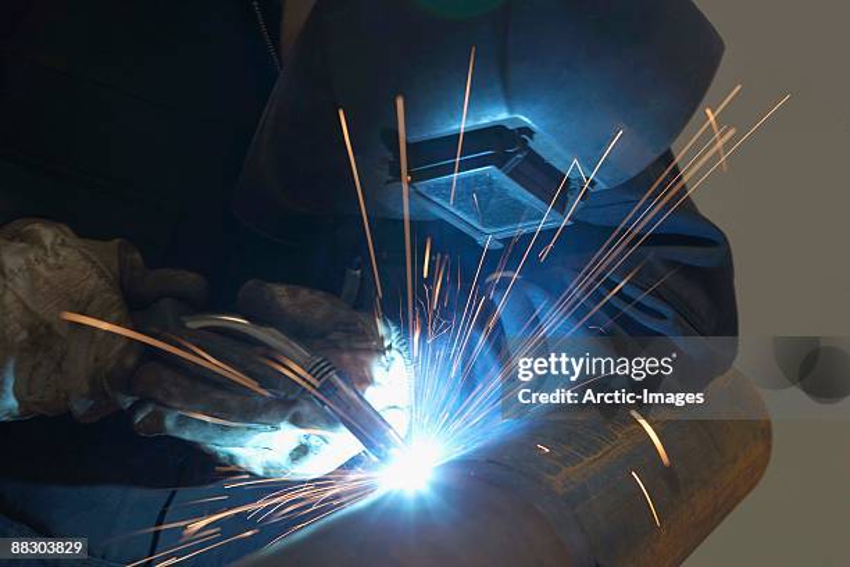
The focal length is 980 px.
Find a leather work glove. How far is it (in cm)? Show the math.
Position in the image: (288, 406)
Endpoints: (135, 417), (404, 359)
Apparent span = √((404 − 135)² + (417 − 359)²) = 275 px
Real span ≈ 18.3 cm
Depth = focal length × real span ÷ apparent span = 980 × 18.3 ÷ 275 = 65.2 cm
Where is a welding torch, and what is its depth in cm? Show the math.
Position in the image: (325, 384)
Endpoints: (184, 317), (400, 445)
Apparent span = √((400 − 184)² + (445 − 317)²) = 251 px
Real span ≈ 15.5 cm
Depth = focal length × real span ÷ apparent span = 980 × 15.5 ÷ 251 = 60.5 cm
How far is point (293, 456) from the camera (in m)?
0.67
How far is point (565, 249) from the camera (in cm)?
78.6
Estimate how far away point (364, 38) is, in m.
0.69
